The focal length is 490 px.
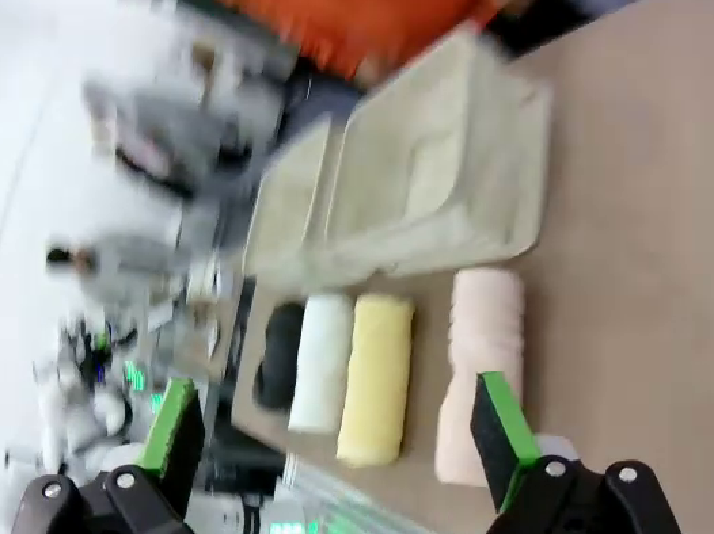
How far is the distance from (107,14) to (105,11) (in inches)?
2.08

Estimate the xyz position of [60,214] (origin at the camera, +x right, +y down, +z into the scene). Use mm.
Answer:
(-3176, -556, 4619)

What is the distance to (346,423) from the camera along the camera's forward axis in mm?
600

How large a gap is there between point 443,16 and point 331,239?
44.9cm

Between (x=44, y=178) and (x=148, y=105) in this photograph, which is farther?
(x=44, y=178)

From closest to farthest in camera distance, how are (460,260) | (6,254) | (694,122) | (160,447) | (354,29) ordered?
(160,447)
(694,122)
(460,260)
(354,29)
(6,254)

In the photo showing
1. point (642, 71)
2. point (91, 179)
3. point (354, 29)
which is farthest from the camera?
point (91, 179)

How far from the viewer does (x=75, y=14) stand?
4.363 m

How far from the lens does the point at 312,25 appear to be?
83.6 cm

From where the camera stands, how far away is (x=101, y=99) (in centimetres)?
238.7

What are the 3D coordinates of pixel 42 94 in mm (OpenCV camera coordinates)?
(-3571, -1969, 4586)

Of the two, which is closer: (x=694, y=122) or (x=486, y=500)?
(x=694, y=122)

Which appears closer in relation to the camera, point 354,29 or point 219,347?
point 354,29

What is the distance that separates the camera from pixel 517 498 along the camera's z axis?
3.62 inches

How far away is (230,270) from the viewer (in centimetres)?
230.2

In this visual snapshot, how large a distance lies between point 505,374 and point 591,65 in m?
0.357

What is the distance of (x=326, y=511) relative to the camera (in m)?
0.957

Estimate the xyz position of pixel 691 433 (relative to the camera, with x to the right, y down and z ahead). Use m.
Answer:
(0.262, 0.130, 0.309)

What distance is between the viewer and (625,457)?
0.354 m

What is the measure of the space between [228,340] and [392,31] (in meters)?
1.597

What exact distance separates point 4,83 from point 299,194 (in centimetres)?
542.0

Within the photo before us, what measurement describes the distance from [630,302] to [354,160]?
451mm

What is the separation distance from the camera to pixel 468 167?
1.502 ft
